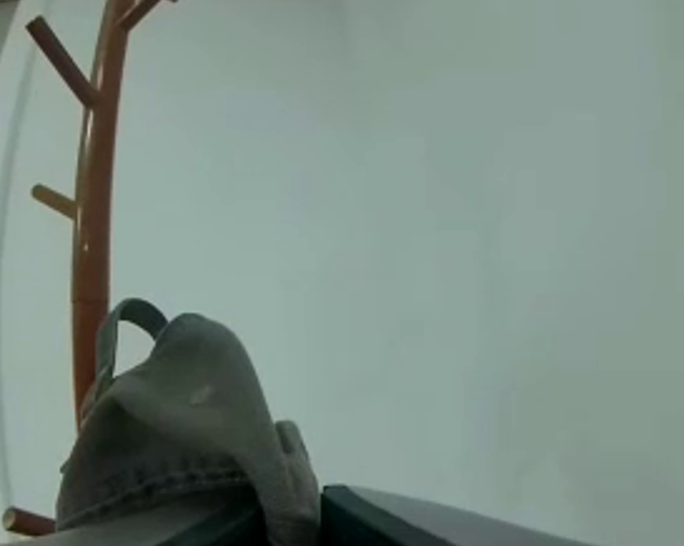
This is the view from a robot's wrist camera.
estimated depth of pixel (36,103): 76 centimeters
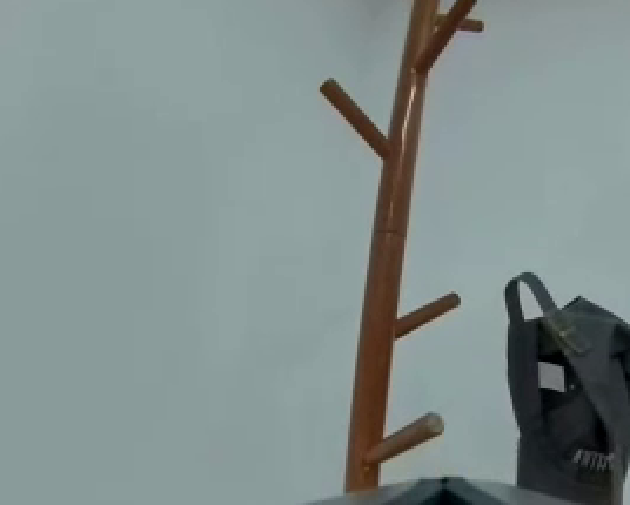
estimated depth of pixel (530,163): 78 centimeters
